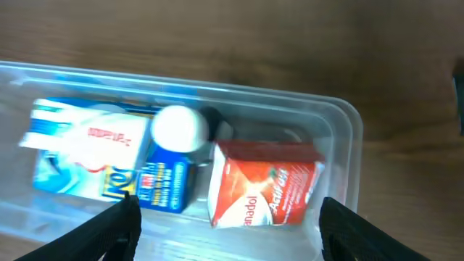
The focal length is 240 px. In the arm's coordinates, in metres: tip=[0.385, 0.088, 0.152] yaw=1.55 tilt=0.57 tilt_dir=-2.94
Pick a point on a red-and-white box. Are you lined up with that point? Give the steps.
Red-and-white box: pixel (264, 181)
Where the gripper would land: (246, 188)
Error right in the picture ≈ 0.014 m
Error up in the picture ≈ 0.006 m
Picture right, in the arm's axes = (cos(yaw), sin(yaw)) = (cos(1.55), sin(1.55)) = (0.021, 1.000)
Picture up, in the arm's axes = (-sin(yaw), cos(yaw)) = (-1.000, 0.021)
Move = error right × picture right + error up × picture up = 0.014 × (0.021, 1.000) + 0.006 × (-1.000, 0.021) = (-0.006, 0.014) m
Goal = tip + move = (0.385, 0.088) + (-0.006, 0.014) = (0.379, 0.102) m
Length of the move = √((-0.006)² + 0.014²) = 0.015 m
Lined up (within 0.02 m)? 0.015 < 0.02, so yes
